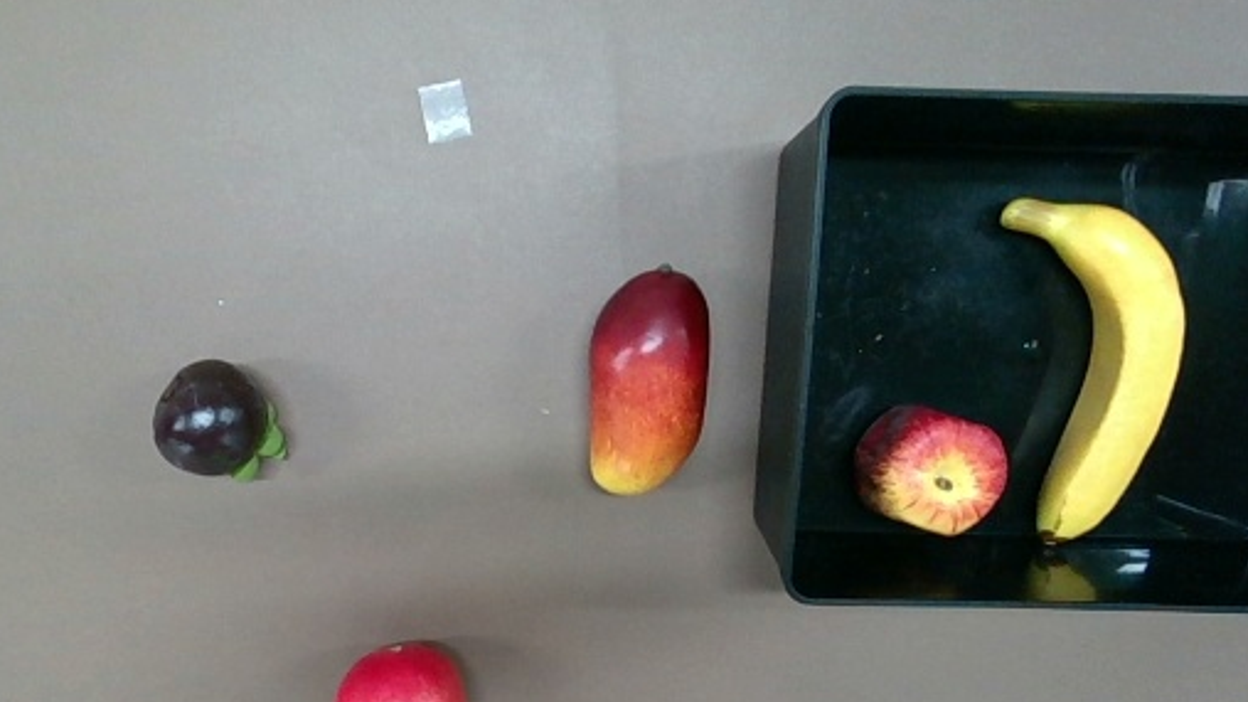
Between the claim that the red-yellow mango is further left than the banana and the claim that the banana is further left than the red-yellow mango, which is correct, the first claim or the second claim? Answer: the first claim
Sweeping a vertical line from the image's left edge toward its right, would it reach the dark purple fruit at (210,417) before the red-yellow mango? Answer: yes
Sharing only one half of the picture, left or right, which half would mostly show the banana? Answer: right
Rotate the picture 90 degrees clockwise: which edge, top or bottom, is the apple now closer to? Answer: bottom
